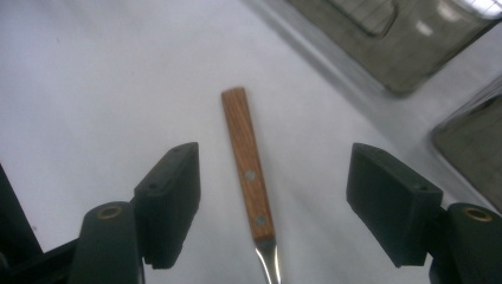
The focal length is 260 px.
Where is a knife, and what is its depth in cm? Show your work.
Location: (236, 108)
Edges: (242, 188), (264, 184)
Apparent size = sqrt((264 - 242)**2 + (188 - 184)**2) = 22 px
True size ~ 1.4 cm
Distance = focal length * true size / apparent size = 260 * 1.4 / 22 = 16.5 cm
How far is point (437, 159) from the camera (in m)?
0.16
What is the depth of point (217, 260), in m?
0.16
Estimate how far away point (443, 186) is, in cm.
15.4
